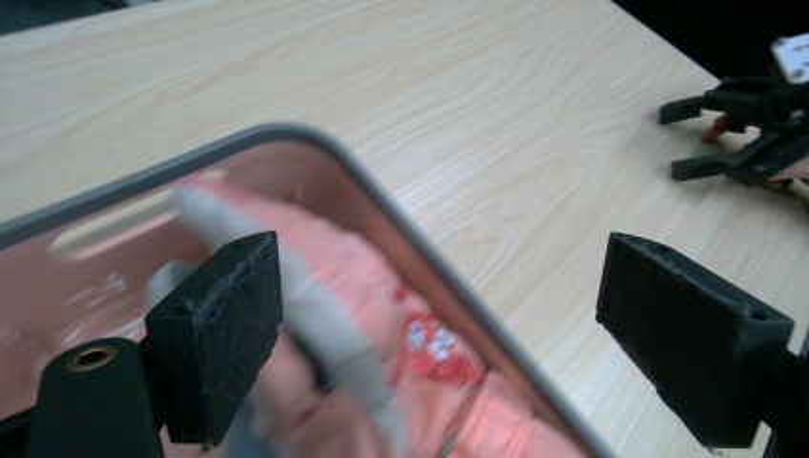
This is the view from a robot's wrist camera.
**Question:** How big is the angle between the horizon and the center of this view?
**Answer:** 57°.

